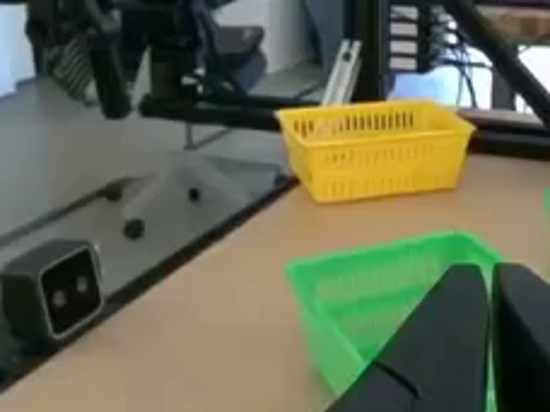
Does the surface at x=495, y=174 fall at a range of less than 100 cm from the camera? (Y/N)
Y
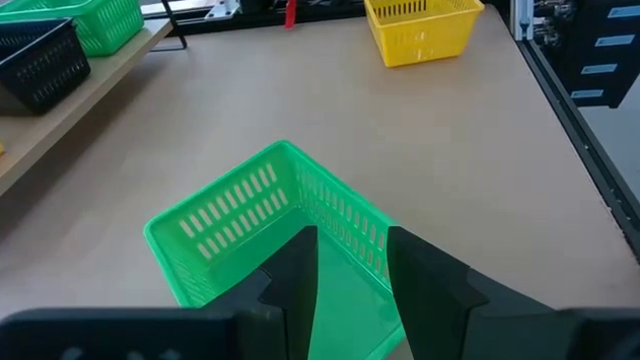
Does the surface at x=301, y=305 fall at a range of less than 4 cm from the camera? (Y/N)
N
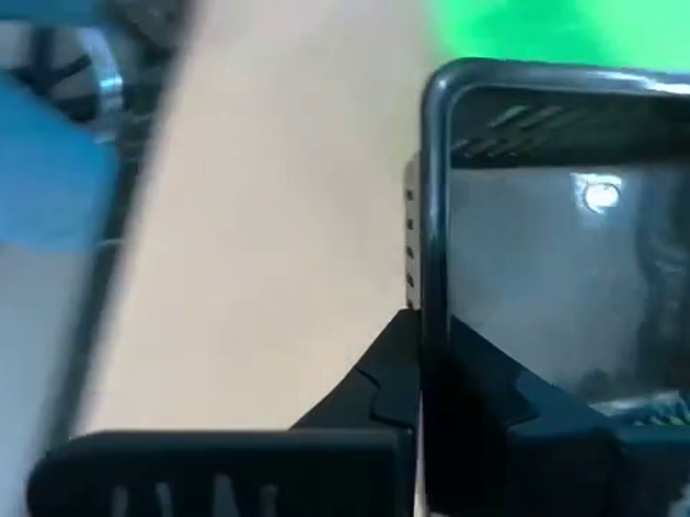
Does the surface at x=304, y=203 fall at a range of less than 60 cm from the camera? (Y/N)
Y
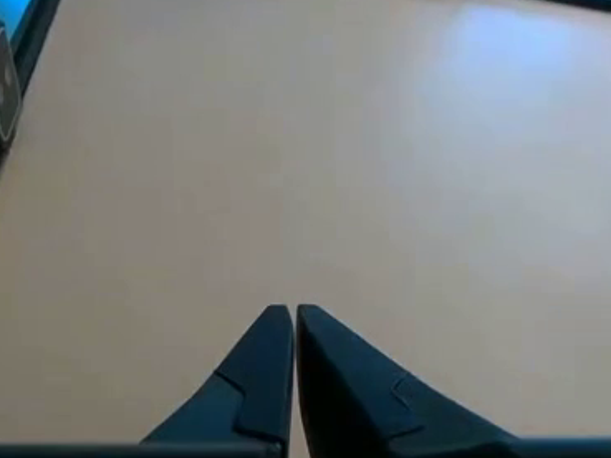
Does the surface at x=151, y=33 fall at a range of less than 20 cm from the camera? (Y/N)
N
